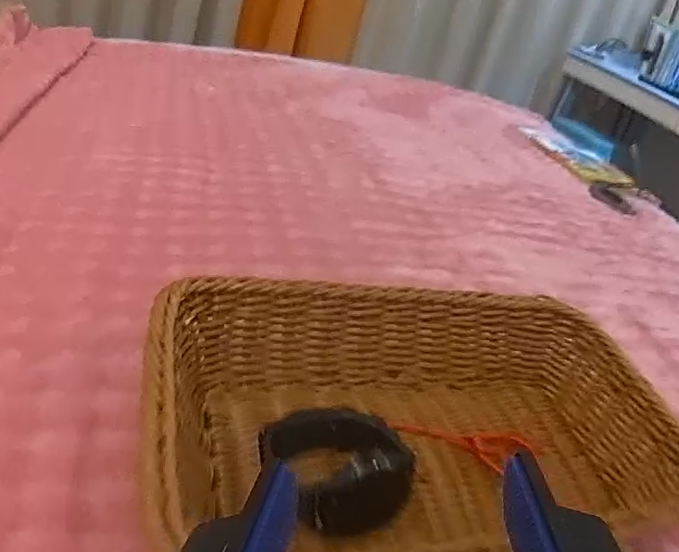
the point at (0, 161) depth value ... 53.1 cm.
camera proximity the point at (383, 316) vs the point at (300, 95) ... The point at (383, 316).
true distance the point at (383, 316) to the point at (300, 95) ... 74.0 cm.
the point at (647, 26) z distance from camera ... 205.1 cm.
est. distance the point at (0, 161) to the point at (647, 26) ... 246.4 cm.
